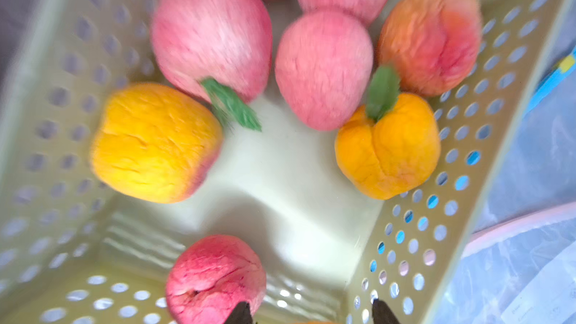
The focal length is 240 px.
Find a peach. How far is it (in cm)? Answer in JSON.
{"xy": [429, 42], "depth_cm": 13.9}
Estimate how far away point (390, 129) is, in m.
0.14
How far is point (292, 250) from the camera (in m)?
0.20
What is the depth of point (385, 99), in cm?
14.0
